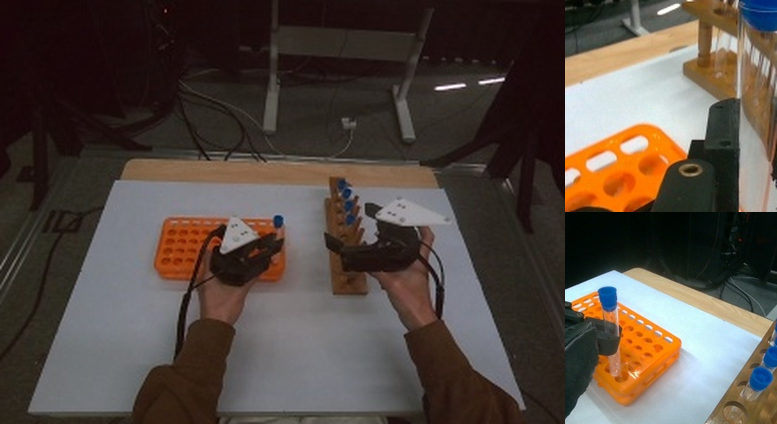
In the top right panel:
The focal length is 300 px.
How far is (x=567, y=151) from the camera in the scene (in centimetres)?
26.5

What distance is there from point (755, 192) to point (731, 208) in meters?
0.012

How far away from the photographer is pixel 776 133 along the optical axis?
79 mm

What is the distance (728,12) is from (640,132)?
14.5 cm

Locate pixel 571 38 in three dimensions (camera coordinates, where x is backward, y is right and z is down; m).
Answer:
(-1.814, -0.549, -0.379)

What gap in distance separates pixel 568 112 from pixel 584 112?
1.5cm

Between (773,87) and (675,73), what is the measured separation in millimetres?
285

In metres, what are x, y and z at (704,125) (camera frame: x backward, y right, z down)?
(-0.279, 0.032, 0.019)

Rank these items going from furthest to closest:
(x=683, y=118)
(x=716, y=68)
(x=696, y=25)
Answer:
(x=696, y=25), (x=716, y=68), (x=683, y=118)

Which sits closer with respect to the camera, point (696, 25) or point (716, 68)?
point (716, 68)

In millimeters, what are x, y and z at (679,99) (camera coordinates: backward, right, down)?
(-313, 10, -6)

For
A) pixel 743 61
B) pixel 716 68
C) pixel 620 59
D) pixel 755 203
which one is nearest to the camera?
pixel 743 61

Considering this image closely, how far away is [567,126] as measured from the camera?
289 millimetres

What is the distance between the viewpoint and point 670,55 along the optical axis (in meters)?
0.385

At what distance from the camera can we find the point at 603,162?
0.253m

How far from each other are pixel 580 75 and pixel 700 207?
360mm

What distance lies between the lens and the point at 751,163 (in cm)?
8.3

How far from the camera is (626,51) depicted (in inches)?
17.37

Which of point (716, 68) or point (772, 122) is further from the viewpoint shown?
point (716, 68)

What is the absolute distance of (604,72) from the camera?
15.65 inches

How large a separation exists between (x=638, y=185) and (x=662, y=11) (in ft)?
6.852

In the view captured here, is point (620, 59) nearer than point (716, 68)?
No

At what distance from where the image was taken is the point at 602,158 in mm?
257
